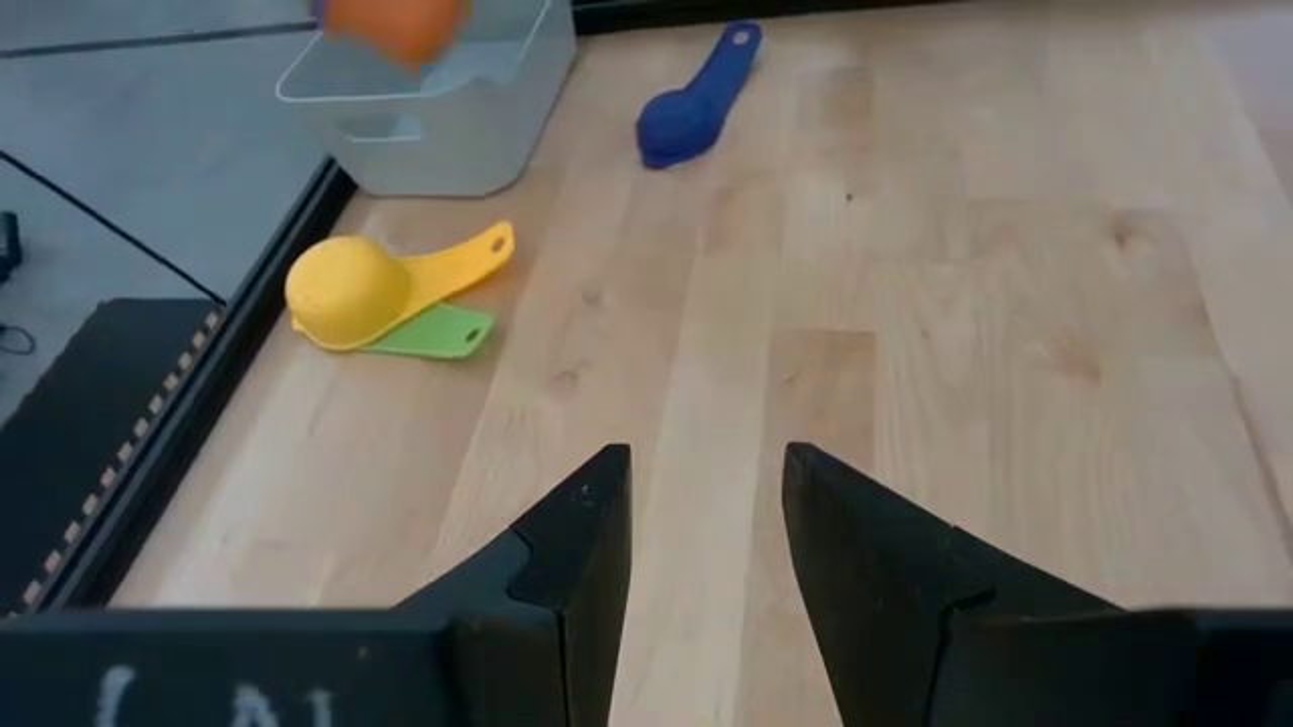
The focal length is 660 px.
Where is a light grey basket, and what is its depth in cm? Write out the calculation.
Position in the image: (429, 132)
Edges: (279, 97), (554, 97)
Span in pixels = 554 - 279 = 275 px
Physical span: about 16.5 cm
Depth = focal length * physical span / span in pixels = 660 * 16.5 / 275 = 39.6 cm
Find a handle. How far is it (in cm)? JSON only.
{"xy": [716, 83], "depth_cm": 42.2}
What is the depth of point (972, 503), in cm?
25.7
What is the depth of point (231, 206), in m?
2.057
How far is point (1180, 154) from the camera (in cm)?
33.1
